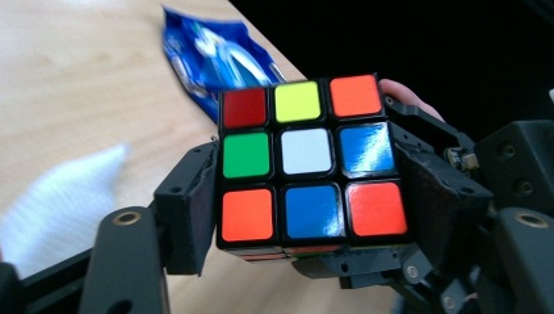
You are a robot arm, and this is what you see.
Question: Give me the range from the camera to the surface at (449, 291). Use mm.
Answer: 125

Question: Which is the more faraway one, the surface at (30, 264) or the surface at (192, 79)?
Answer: surface at (192, 79)

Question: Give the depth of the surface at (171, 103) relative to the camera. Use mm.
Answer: 270

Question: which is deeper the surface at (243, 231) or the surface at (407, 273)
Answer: surface at (407, 273)

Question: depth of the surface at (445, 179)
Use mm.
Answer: 71

